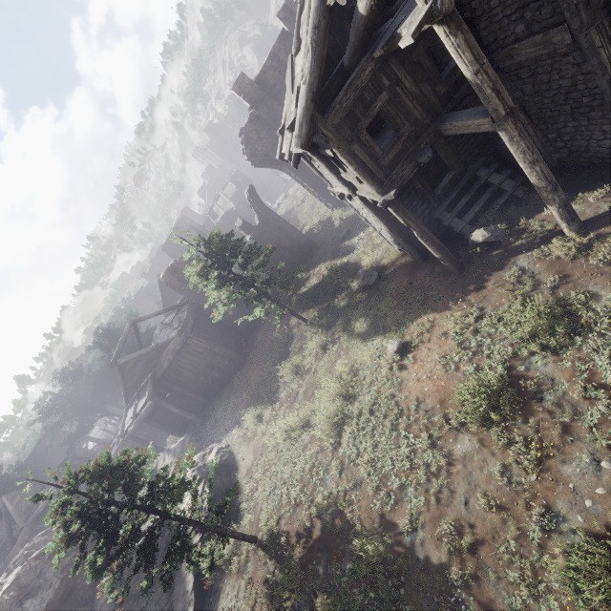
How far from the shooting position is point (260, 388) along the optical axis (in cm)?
1947

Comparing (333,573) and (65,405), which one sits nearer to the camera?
(333,573)

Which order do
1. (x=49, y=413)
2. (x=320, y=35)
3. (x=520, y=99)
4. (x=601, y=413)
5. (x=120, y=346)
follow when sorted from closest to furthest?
1. (x=601, y=413)
2. (x=320, y=35)
3. (x=520, y=99)
4. (x=120, y=346)
5. (x=49, y=413)

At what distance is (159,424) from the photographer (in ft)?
85.8

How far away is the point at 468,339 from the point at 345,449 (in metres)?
5.87

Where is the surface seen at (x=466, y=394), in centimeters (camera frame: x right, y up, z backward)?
(435, -241, -826)

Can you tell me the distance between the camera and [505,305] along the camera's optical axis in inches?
369

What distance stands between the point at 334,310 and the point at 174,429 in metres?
19.2

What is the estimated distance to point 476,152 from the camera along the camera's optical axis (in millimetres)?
11977

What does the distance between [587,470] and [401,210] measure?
7918 millimetres

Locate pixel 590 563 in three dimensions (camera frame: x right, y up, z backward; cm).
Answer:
(464, -421, -498)

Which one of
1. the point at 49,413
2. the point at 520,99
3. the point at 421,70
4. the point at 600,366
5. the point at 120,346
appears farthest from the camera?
the point at 49,413

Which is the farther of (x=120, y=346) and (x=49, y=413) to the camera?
(x=49, y=413)

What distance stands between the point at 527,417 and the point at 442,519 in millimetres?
3235

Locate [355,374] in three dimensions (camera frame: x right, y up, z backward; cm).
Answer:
(215, -298, -1313)

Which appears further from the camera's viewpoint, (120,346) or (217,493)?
(120,346)

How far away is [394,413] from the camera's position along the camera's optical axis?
10383 millimetres

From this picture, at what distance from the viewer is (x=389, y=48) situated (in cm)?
753

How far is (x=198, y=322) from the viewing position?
24.8 metres

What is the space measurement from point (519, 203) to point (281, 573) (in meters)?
15.5

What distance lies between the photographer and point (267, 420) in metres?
16.7

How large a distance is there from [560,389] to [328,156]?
941 cm

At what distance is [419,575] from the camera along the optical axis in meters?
7.36
